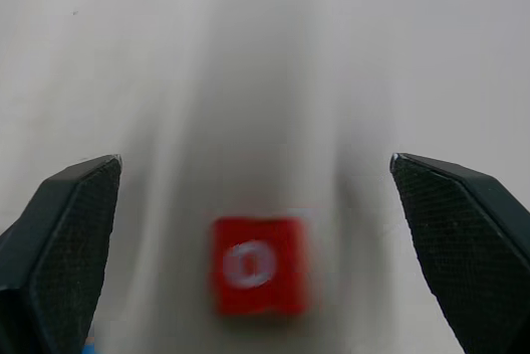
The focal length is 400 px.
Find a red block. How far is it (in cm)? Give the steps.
Location: (259, 274)
Edges: (213, 266), (305, 266)
Size in pixels = 305 - 213 = 92 px
Real size ~ 3.0 cm
Distance from the camera = focal length * real size / size in pixels = 400 * 3.0 / 92 = 13.0 cm
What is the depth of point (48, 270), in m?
0.06
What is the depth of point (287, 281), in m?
0.12
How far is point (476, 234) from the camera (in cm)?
6.8
